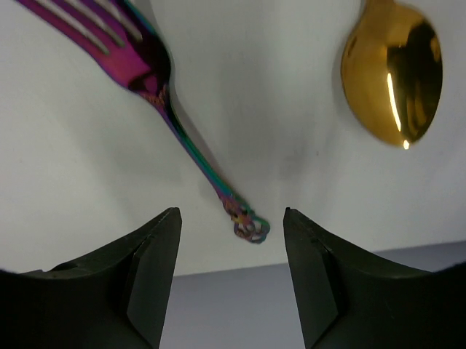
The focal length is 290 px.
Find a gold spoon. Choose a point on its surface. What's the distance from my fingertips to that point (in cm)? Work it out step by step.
Where the fingertips would meet: at (230, 213), depth ~ 14.9 cm
Gold spoon: at (392, 74), depth ~ 10.2 cm
Ahead = object depth - fingertip depth = 10.2 - 14.9 = -4.7 cm
Right of the fingertips ~ 5.8 cm
Down from the fingertips ~ -5.6 cm
Distance = sqrt(ahead**2 + right**2 + down**2) = sqrt((-4.7)**2 + 5.8**2 + (-5.6)**2) = 9.3 cm
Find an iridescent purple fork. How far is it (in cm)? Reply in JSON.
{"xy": [109, 28], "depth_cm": 10.1}
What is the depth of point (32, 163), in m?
0.153
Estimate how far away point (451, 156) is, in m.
0.161
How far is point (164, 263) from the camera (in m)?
0.115
